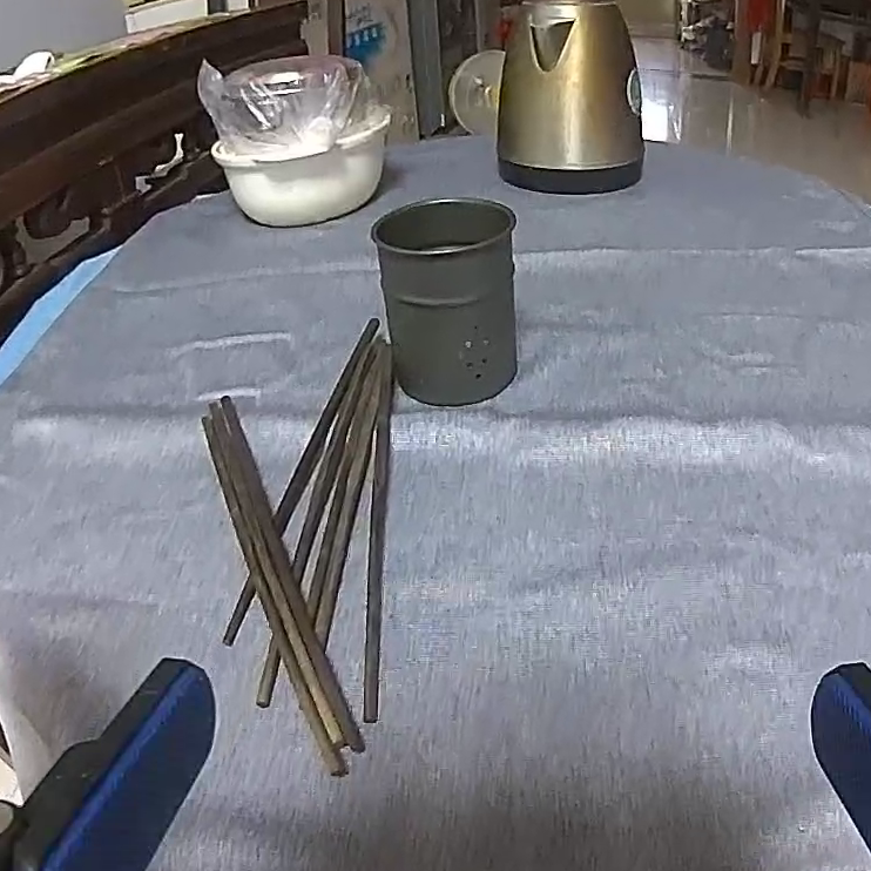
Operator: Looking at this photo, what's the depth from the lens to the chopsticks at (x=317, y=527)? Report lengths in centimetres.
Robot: Depth: 35 cm.
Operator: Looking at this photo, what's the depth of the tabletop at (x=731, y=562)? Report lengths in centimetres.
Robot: Depth: 32 cm.
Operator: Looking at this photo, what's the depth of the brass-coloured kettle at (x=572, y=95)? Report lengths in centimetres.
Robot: Depth: 63 cm.
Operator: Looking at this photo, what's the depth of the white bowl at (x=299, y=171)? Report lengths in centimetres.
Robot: Depth: 61 cm.
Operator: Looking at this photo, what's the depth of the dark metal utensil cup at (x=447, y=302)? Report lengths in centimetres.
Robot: Depth: 38 cm.
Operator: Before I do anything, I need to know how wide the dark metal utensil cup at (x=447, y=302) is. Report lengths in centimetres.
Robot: It's about 7 cm across.
